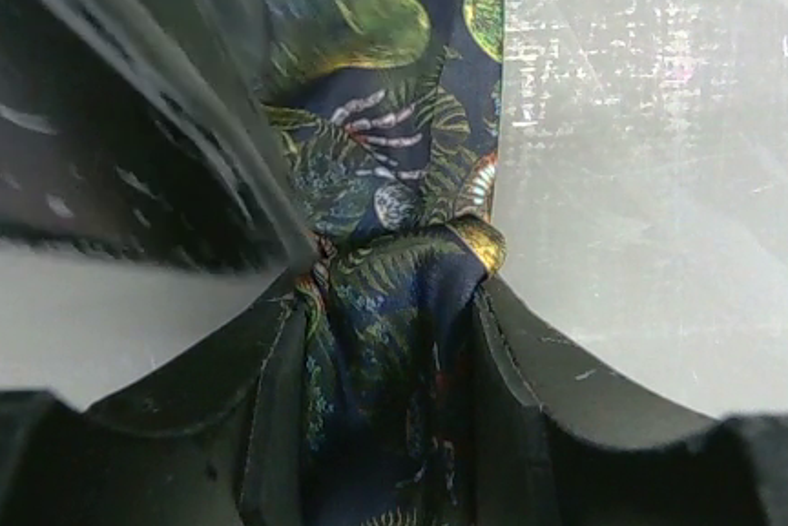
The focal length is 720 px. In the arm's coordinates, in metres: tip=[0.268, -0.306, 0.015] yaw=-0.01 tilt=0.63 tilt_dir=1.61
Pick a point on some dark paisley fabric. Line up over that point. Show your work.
Dark paisley fabric: at (382, 453)
Spot straight below the gripper: (391, 271)
Gap right in the image: about -0.001 m
Gap up in the image: about -0.020 m
Image right, in the arm's axes = (cos(yaw), sin(yaw)) = (cos(-0.01), sin(-0.01)) = (1.000, -0.010)
Image up, in the arm's axes = (-sin(yaw), cos(yaw)) = (0.010, 1.000)
Move = gap right * image right + gap up * image up = -0.001 * (1.000, -0.010) + (-0.020) * (0.010, 1.000) = (-0.001, -0.020) m
Target = tip + move = (0.268, -0.306) + (-0.001, -0.020) = (0.267, -0.326) m
Distance to move = sqrt((-0.001)^2 + (-0.020)^2) = 0.02002 m
Already lined up (within 0.02 m)? 0.02002 >= 0.02, so no
